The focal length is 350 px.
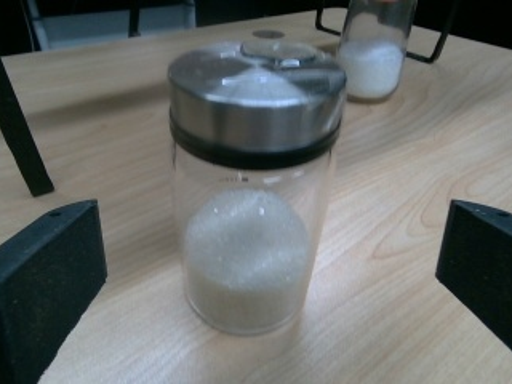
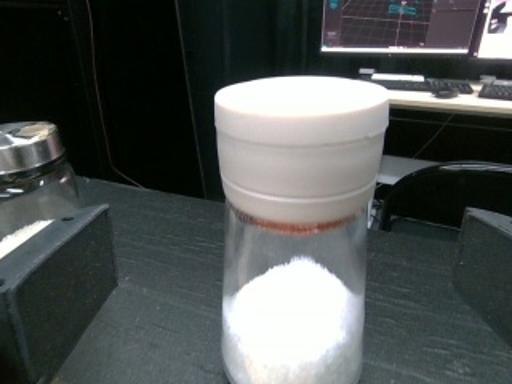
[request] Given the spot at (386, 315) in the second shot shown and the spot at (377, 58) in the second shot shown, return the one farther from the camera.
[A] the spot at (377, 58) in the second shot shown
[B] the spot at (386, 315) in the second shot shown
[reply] [A] the spot at (377, 58) in the second shot shown
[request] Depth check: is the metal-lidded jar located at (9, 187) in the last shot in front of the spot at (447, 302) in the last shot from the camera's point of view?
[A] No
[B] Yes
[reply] [B] Yes
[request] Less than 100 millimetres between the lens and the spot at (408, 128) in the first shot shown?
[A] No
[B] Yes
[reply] [A] No
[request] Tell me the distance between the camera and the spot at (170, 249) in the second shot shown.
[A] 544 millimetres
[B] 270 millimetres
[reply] [B] 270 millimetres
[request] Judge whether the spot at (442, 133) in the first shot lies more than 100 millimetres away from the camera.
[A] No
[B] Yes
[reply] [B] Yes
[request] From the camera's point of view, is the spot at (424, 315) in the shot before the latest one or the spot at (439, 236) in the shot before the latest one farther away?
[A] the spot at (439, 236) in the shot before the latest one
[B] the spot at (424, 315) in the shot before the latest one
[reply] [A] the spot at (439, 236) in the shot before the latest one
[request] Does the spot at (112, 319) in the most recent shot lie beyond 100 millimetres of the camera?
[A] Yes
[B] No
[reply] [A] Yes
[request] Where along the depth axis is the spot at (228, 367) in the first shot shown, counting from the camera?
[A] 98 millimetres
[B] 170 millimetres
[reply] [A] 98 millimetres
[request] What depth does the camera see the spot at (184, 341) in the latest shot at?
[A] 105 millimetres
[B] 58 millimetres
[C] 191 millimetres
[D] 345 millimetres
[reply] [C] 191 millimetres
